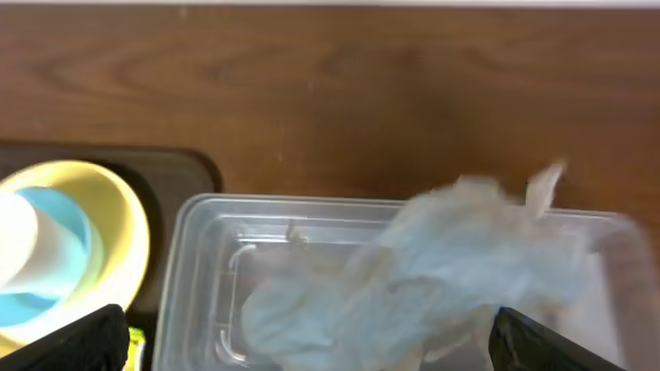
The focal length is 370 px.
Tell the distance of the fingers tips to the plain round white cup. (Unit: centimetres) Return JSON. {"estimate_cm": 27.5}
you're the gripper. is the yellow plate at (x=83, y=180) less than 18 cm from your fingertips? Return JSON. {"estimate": false}
